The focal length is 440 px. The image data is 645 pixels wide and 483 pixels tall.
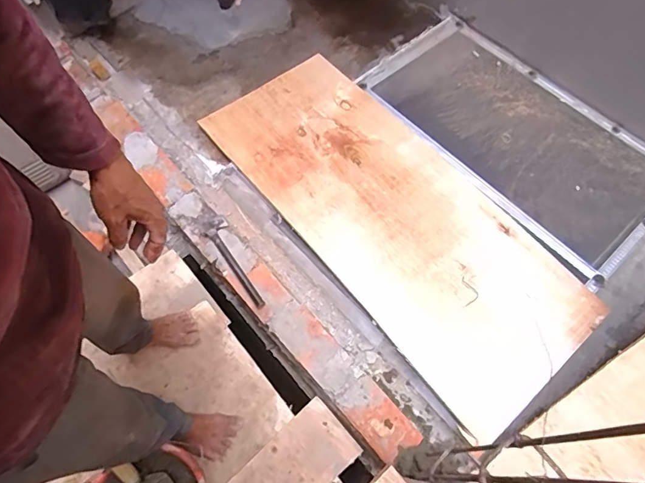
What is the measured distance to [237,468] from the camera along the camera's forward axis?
42.85 inches

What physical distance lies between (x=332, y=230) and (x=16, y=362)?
2.877ft

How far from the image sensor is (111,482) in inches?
40.49

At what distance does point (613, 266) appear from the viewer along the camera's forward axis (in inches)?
46.93

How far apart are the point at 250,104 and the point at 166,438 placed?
97.3 cm

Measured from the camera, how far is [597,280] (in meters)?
1.19

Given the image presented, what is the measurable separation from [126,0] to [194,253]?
94.4cm

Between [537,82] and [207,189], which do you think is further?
[537,82]

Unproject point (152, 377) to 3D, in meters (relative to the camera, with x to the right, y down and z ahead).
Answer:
(-0.432, 0.347, 1.161)

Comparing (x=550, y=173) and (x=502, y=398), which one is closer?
(x=502, y=398)

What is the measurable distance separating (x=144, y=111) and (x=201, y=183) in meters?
0.33

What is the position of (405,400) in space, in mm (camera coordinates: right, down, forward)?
(208, 396, 1107)

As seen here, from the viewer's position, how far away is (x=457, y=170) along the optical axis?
4.317 feet

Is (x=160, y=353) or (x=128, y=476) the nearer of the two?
(x=128, y=476)

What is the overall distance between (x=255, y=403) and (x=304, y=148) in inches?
28.63

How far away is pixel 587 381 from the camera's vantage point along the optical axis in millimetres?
892

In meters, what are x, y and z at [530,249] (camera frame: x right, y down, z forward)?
(0.572, 0.022, 1.195)

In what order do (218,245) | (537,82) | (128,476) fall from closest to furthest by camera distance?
(128,476), (218,245), (537,82)

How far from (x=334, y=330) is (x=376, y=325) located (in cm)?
11.7

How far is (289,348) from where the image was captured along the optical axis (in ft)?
3.50

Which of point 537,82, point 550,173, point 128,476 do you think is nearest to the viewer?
point 128,476

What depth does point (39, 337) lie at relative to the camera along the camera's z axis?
1.352 feet

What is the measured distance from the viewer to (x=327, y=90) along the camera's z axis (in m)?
1.42
